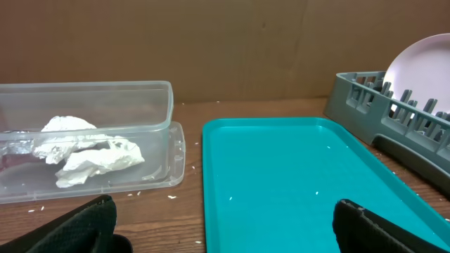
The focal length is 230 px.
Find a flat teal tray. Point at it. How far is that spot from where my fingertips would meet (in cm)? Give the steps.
Where the fingertips would meet: at (223, 208), depth ~ 9.5 cm
Flat teal tray: at (295, 183), depth ~ 35.3 cm
Forward = object depth - fingertip depth = 35.3 - 9.5 = 25.8 cm
Right of the fingertips ~ 10.9 cm
Down from the fingertips ~ 5.4 cm
Distance = sqrt(forward**2 + right**2 + down**2) = sqrt(25.8**2 + 10.9**2 + 5.4**2) = 28.5 cm
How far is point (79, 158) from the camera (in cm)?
30.4
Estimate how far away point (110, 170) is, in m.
0.32
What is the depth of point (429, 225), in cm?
29.6
